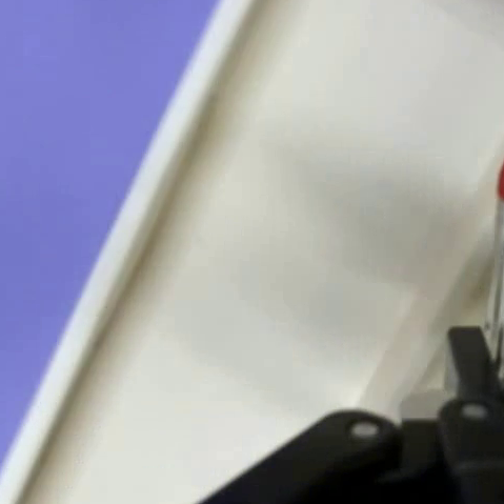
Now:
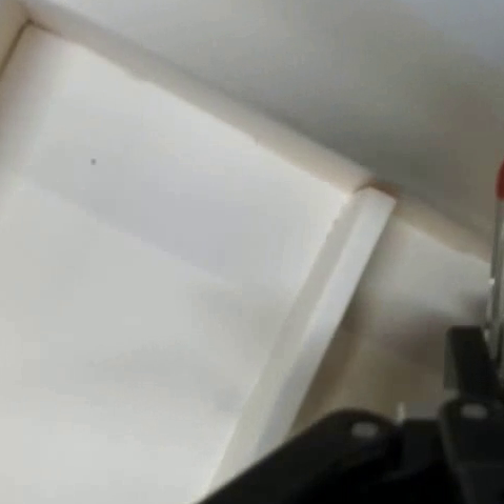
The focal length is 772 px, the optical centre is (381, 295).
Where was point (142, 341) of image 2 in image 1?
[423, 92]
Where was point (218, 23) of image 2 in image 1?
out of view
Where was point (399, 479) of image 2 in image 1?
on the gripper
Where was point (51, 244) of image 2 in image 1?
[361, 5]
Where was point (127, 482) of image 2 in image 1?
[404, 207]
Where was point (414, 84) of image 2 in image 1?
out of view
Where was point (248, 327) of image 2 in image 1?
out of view
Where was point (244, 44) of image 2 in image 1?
out of view
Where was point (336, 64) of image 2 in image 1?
out of view
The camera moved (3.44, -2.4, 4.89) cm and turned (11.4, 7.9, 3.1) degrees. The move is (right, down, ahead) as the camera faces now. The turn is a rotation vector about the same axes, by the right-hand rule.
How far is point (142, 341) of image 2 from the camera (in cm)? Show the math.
Match in image 1: (423, 92)
Lens distortion: small
Corrected for the turn = (423, 92) rotated by (-11.4, -7.9, -3.1) degrees = (310, 251)
Parallax in x = 310 − 142 = 168 px
Pixels from centre = 310 − 381 = -71 px
Depth = (focal length × move right − pixels from centre × move ahead) ÷ parallax = (772 × 3.44 − (-71) × 4.89) ÷ 168 = (2655.68 − (-347.19)) ÷ 168 = 3002.87 ÷ 168 = 17.9 cm
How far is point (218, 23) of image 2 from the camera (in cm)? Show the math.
Match in image 1: out of view, so can't triangulate
Estimated depth ≈ 15.6 cm
